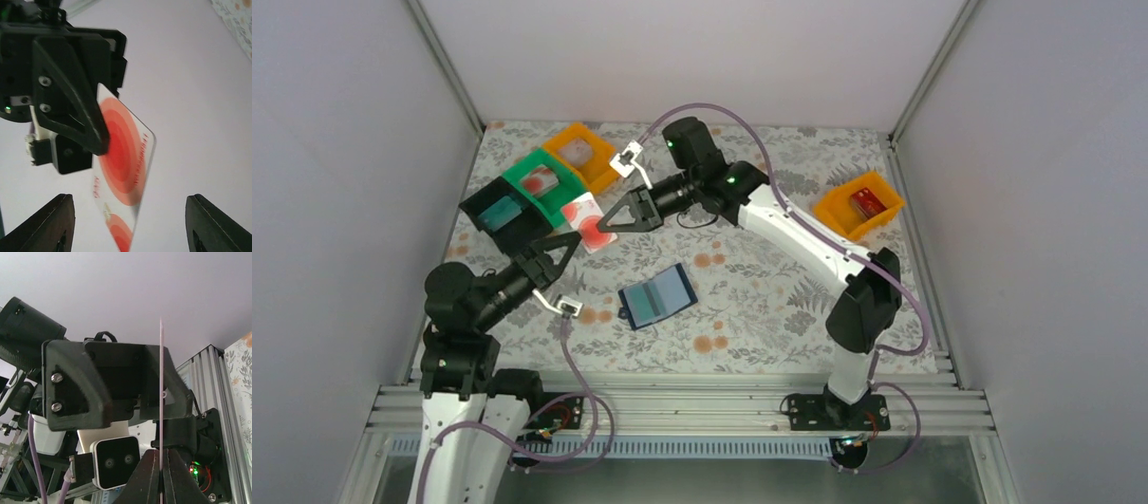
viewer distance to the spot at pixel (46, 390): 7 inches
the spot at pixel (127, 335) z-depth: 25 inches
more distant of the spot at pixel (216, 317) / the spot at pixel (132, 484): The spot at pixel (216, 317)
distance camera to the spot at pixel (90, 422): 5 inches
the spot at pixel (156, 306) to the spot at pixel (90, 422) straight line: 19 inches
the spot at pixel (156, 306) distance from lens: 22 inches
